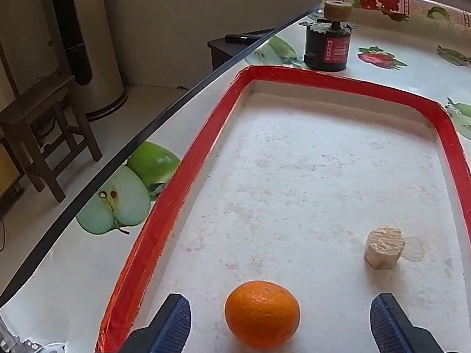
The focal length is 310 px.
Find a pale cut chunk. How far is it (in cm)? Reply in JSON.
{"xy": [384, 247], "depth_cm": 17.6}
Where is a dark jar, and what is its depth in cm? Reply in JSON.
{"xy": [327, 46], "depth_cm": 34.4}
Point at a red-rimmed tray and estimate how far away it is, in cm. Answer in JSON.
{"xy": [465, 168], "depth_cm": 21.7}
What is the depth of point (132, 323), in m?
0.149
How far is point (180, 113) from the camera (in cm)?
25.6
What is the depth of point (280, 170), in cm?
23.7
